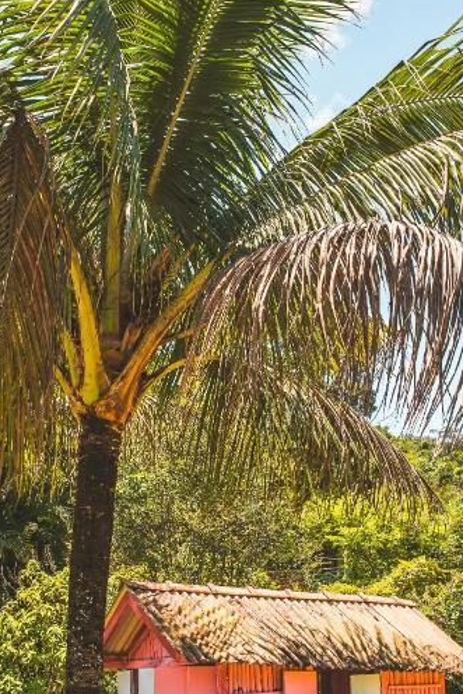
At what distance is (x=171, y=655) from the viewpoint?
8.53 meters

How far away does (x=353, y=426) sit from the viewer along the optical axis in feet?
29.4

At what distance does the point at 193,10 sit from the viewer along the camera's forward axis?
6.36 m

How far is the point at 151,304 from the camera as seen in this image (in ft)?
22.8

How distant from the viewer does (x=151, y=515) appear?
20.2 metres

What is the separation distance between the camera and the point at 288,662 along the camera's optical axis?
854 cm

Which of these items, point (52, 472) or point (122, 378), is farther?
point (52, 472)

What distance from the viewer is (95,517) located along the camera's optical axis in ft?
22.3

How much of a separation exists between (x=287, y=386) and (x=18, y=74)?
11.5ft

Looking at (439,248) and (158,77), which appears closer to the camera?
(439,248)

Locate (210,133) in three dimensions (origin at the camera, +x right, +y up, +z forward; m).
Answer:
(-0.13, 1.30, 6.72)

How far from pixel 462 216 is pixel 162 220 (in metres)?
1.81

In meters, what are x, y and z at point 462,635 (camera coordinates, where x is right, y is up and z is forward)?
(4.47, -5.59, 20.65)

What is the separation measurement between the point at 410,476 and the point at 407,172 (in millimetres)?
3221

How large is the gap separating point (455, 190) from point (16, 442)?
10.2 feet

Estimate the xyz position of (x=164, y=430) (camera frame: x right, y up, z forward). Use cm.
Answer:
(-59, -74, 948)

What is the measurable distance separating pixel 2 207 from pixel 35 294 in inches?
18.5

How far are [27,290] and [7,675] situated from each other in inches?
493

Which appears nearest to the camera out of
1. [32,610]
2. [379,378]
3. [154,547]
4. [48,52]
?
[379,378]

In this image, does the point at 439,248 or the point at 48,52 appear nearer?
the point at 439,248

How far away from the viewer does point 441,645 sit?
9.85 metres

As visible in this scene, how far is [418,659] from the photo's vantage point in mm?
9458

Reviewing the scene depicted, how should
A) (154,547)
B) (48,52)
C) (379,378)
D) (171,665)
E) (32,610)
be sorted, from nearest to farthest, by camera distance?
(379,378) < (48,52) < (171,665) < (32,610) < (154,547)
